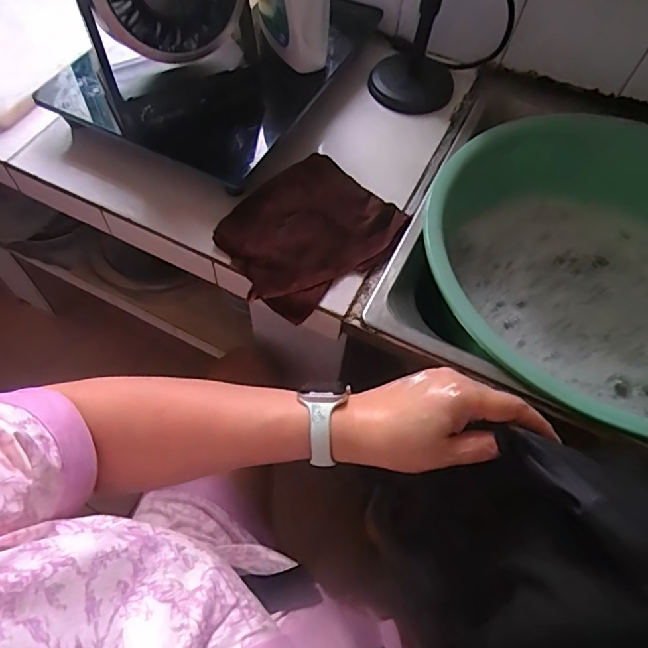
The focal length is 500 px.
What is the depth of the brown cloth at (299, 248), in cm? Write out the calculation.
Edge pixels: (248, 299), (379, 198)
Real size ~ 17.4 cm
Size in pixels = sqrt((379 - 248)**2 + (299 - 198)**2) = 165 px
Distance from the camera = focal length * real size / size in pixels = 500 * 17.4 / 165 = 52.7 cm
